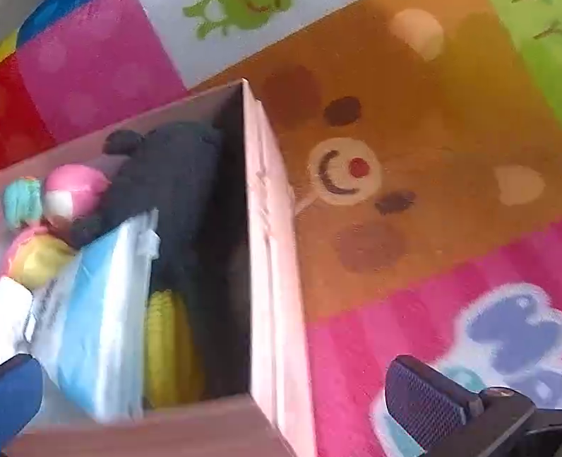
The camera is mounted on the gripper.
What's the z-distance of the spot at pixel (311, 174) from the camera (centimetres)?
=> 31.8 centimetres
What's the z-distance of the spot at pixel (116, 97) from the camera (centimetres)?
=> 33.1 centimetres
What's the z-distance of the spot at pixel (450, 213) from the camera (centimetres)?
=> 26.6 centimetres
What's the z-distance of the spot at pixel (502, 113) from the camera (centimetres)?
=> 29.9 centimetres
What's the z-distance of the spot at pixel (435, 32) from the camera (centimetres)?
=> 30.3 centimetres
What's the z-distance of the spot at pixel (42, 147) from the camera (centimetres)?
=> 34.4 centimetres
